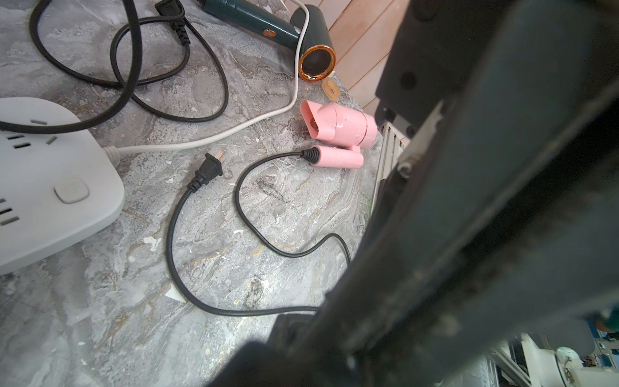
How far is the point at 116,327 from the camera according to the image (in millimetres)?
166

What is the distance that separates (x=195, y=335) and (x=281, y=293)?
0.315 feet

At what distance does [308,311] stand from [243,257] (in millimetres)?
107

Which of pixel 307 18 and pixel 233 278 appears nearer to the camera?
pixel 233 278

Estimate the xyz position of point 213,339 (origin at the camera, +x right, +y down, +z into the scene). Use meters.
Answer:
(-0.084, 0.124, 0.202)

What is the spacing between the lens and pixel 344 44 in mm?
541

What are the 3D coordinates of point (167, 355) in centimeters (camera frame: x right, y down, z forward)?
(-11.3, 12.2, 17.9)

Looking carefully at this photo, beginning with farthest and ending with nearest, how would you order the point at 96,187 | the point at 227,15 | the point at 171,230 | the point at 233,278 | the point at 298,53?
the point at 298,53 → the point at 227,15 → the point at 233,278 → the point at 171,230 → the point at 96,187

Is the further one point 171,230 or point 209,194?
point 209,194

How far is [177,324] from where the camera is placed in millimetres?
189

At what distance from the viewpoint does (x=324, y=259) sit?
0.319 metres

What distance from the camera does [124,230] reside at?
18.6cm

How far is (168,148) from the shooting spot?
0.737ft

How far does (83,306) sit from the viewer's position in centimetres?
15.8

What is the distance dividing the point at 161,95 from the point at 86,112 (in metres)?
0.069

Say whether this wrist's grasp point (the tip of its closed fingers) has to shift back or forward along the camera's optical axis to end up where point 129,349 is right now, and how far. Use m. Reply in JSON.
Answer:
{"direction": "forward", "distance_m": 0.071}

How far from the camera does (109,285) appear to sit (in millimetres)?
171

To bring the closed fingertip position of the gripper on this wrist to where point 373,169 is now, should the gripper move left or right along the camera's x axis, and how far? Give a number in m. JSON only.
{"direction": "right", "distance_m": 0.159}

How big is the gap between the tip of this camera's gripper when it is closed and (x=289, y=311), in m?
0.181

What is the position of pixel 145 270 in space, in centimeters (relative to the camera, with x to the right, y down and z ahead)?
(-13.7, 5.8, 18.7)

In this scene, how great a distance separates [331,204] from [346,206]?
0.041m

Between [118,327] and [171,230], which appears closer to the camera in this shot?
[118,327]

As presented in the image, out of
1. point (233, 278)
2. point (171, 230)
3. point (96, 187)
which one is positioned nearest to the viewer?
point (96, 187)

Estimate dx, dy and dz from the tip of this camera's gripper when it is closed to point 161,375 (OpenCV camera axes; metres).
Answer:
(-0.114, 0.082, 0.078)

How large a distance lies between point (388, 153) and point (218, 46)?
0.446 metres

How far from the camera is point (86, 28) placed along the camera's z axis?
8.55 inches

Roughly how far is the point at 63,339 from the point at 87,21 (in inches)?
10.78
